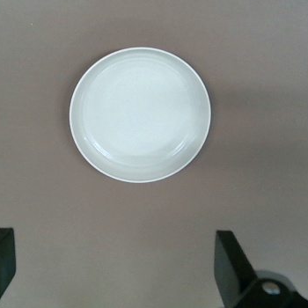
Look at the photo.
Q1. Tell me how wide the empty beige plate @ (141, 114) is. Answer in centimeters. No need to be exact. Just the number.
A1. 20

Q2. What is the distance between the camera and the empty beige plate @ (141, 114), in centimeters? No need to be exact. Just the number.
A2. 50

